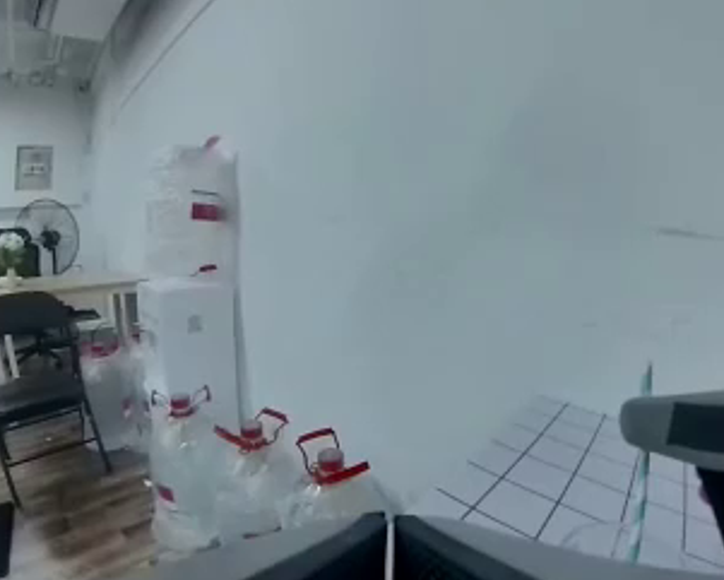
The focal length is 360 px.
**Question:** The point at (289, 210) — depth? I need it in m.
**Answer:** The depth is 1.095 m.

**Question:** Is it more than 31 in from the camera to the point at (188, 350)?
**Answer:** yep

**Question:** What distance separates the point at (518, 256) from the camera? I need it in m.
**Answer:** Roughly 0.627 m from the viewpoint.

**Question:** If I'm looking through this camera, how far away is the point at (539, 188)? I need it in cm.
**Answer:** Approximately 59.4 cm.

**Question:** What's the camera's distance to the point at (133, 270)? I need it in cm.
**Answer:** Its depth is about 257.9 cm.

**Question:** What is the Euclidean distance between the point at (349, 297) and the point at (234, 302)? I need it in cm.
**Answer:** About 61.7 cm, straight-line.

